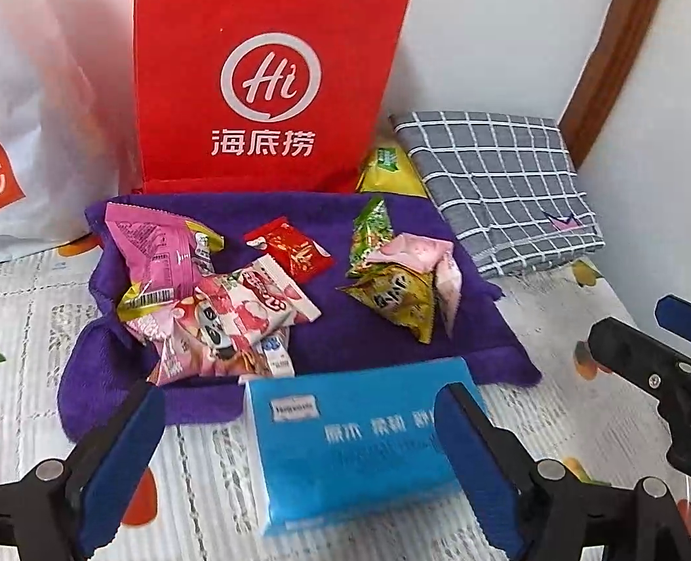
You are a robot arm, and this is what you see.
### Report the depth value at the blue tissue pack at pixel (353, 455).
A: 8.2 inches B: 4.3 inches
A

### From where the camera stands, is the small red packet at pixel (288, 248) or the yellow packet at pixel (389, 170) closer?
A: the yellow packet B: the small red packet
B

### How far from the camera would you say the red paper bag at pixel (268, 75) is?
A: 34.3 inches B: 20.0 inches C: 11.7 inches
C

